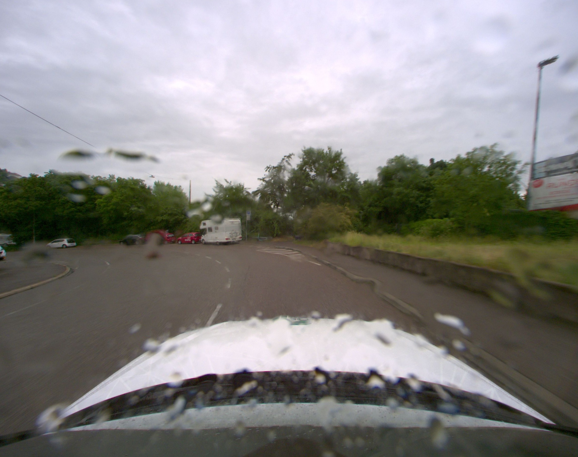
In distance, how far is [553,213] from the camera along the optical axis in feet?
41.0

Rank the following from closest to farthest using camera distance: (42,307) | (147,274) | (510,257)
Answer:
(510,257), (42,307), (147,274)

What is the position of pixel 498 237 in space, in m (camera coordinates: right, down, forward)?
(13.43, 0.55, 14.63)

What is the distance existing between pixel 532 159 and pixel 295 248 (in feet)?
58.3

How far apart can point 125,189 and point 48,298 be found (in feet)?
133

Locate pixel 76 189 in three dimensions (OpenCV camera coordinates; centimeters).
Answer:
(-3638, -663, 3925)

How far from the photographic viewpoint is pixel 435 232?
15258mm

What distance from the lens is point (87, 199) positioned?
131 ft

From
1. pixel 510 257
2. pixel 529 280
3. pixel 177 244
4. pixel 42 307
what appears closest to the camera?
pixel 529 280

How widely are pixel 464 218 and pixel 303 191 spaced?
14102 mm

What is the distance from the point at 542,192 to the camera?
511 inches

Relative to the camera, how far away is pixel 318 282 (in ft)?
21.8

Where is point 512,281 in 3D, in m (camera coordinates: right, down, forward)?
(4.01, 0.94, 4.10)

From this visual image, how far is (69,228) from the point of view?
41.5 metres

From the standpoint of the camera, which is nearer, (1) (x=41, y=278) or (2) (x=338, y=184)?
(1) (x=41, y=278)

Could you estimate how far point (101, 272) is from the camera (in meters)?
12.2

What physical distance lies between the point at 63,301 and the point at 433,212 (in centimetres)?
2485

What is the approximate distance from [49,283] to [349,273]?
1237 cm

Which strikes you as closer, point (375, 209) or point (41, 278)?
point (41, 278)

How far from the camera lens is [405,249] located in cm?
852

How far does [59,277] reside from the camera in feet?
35.8

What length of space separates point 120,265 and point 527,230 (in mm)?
25435

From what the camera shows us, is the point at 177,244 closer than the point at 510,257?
No
